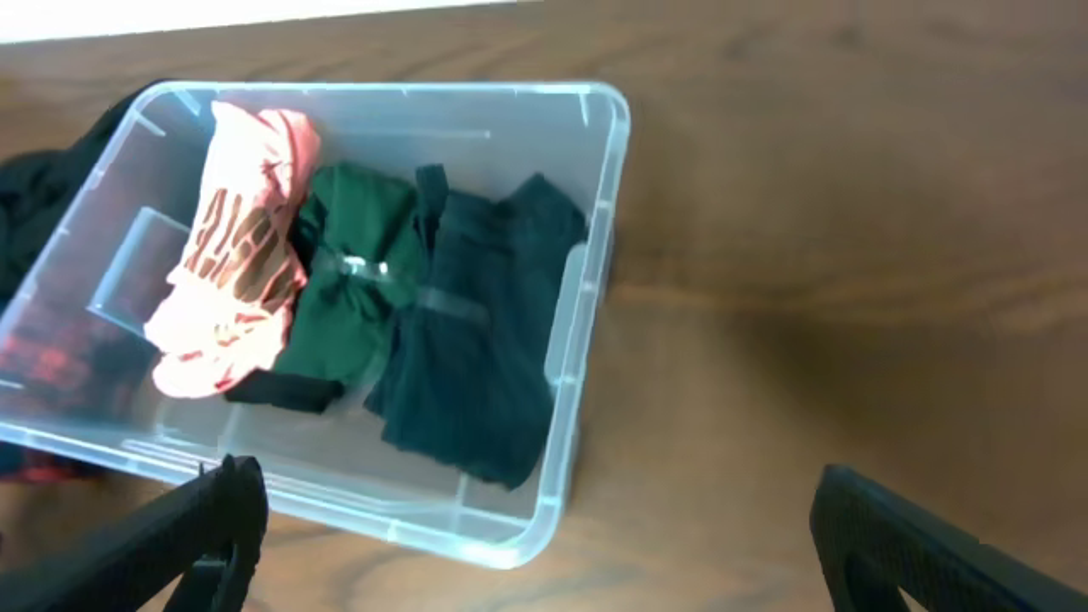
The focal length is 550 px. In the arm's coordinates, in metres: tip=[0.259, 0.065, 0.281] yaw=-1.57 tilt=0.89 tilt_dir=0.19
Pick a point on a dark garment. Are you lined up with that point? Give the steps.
Dark garment: at (463, 393)
Going straight down, the gripper lands at: (642, 548)
Error right in the picture ≈ -0.098 m
Error up in the picture ≈ 0.086 m
Picture right, in the arm's axes = (cos(yaw), sin(yaw)) = (cos(-1.57), sin(-1.57)) = (0.001, -1.000)
Picture up, in the arm's axes = (-sin(yaw), cos(yaw)) = (1.000, 0.001)
Move = error right × picture right + error up × picture up = -0.098 × (0.001, -1.000) + 0.086 × (1.000, 0.001) = (0.086, 0.098) m
Target = tip + move = (0.259, 0.065) + (0.086, 0.098) = (0.345, 0.163) m
Length of the move = √(0.086² + 0.098²) = 0.130 m
Lined up (within 0.02 m)? 0.130 ≥ 0.02, so no
